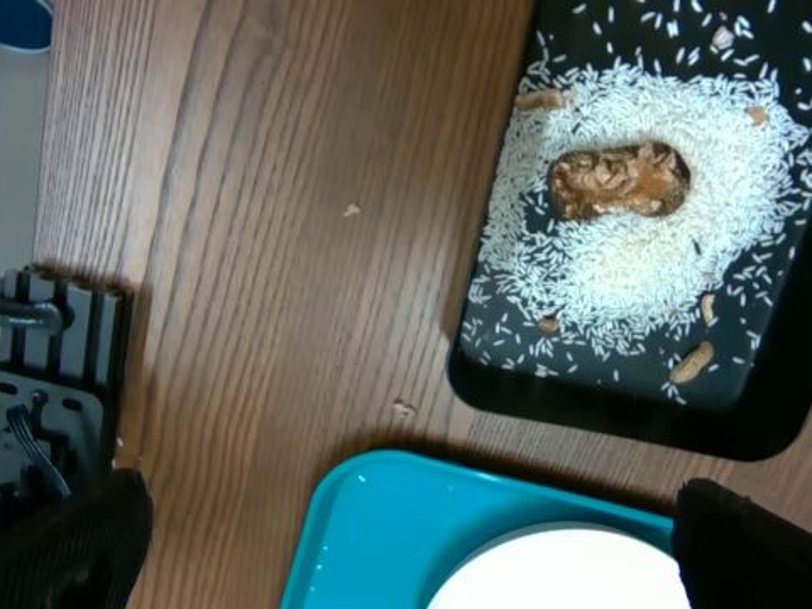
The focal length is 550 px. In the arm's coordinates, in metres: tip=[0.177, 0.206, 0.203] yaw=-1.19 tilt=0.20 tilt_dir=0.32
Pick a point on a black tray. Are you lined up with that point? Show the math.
Black tray: at (741, 422)
Where the gripper would land: (408, 269)
Error right in the image ≈ 0.189 m
Error up in the image ≈ -0.083 m
Image right, in the arm's axes = (cos(yaw), sin(yaw)) = (cos(-1.19), sin(-1.19)) = (0.372, -0.928)
Image up, in the arm's axes = (-sin(yaw), cos(yaw)) = (0.928, 0.372)
Move = error right * image right + error up * image up = 0.189 * (0.372, -0.928) + (-0.083) * (0.928, 0.372) = (-0.007, -0.206) m
New position = tip + move = (0.177, 0.206) + (-0.007, -0.206) = (0.170, 0.000) m
Distance to move = sqrt((-0.007)^2 + (-0.206)^2) = 0.206 m
Lined up (within 0.02 m)? 0.206 >= 0.02, so no
